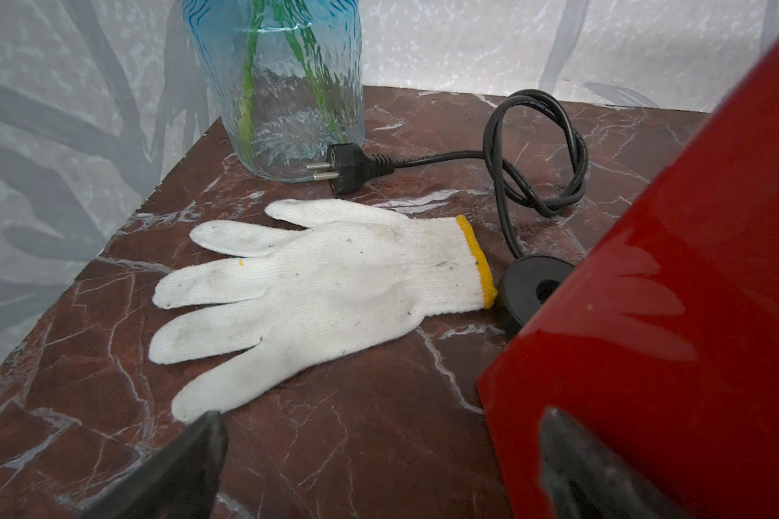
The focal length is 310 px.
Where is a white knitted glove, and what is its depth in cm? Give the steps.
Location: (325, 286)
Endpoints: (150, 343), (465, 218)
Size in pixels = √((465 − 150)² + (343 − 218)²) = 339 px
Actual size ≈ 21.2 cm
Depth = focal length × actual size ÷ size in pixels = 310 × 21.2 ÷ 339 = 19.4 cm
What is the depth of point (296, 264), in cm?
21.0
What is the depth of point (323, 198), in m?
0.258
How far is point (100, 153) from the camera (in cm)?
26.4
